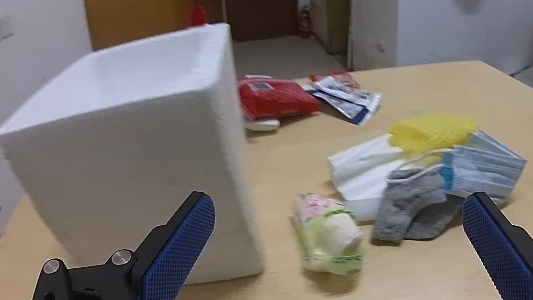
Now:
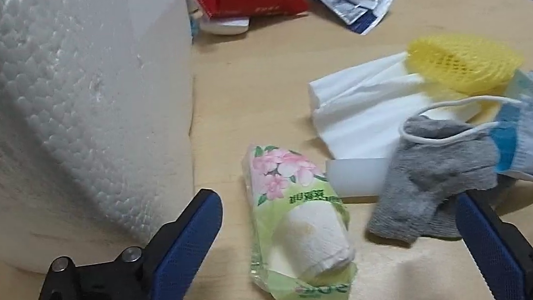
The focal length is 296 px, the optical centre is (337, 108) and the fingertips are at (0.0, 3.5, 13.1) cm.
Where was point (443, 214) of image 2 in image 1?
[417, 223]
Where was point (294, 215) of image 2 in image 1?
[327, 223]
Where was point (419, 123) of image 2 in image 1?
[396, 172]
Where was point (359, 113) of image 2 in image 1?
[362, 174]
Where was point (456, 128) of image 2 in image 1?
[417, 171]
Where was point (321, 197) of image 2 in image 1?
[342, 212]
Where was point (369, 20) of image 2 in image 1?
[364, 113]
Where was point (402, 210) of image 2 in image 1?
[390, 221]
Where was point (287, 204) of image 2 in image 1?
[323, 218]
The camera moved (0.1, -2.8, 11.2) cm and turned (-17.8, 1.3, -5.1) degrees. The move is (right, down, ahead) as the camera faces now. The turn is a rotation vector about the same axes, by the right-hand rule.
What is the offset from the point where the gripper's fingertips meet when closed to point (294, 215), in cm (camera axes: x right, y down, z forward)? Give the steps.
In image 1: (327, 223)
Lens distortion: small
Without the rotation = (327, 223) rotated by (17.8, -1.3, 5.1) degrees = (316, 124)
Disparity in y = 124 - 215 = -91 px
Pixels from centre = 124 - 108 = 16 px
Depth = (focal length * move down - pixels from centre * move ahead) / disparity = (296 * (-2.8) - 16 * 11.2) / (-91) = (-828.8 - 179.2) / (-91) = -1008 / (-91) = 11.1 cm
Right of the camera: about -1.7 cm
Down from the camera: about 4.3 cm
From the fingertips = (right, down, depth) - fingertips = (-1.7, 4.3, 11.1) - (0.0, 3.5, 13.1) = (-1.7, 0.8, -2.0) cm
Between the fingers? yes
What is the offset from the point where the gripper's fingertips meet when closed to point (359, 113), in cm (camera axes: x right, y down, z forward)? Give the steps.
In image 1: (362, 174)
Lens distortion: small
Without the rotation = (362, 174) rotated by (17.8, -1.3, 5.1) degrees = (353, 83)
Disparity in y = 83 - 113 = -30 px
Pixels from centre = 83 - 108 = -25 px
Depth = (focal length * move down - pixels from centre * move ahead) / disparity = (296 * (-2.8) - (-25) * 11.2) / (-30) = (-828.8 - (-280)) / (-30) = -548.8 / (-30) = 18.3 cm
Right of the camera = (x - centre x) * depth / focal length = (359 - 337) * 18.3 / 296 = 1.4 cm
Down from the camera = (y - centre y) * depth / focal length = (113 - 108) * 18.3 / 296 = 0.3 cm
From the fingertips = (right, down, depth) - fingertips = (1.4, 0.3, 18.3) - (0.0, 3.5, 13.1) = (1.4, -3.2, 5.2) cm
Between the fingers? no
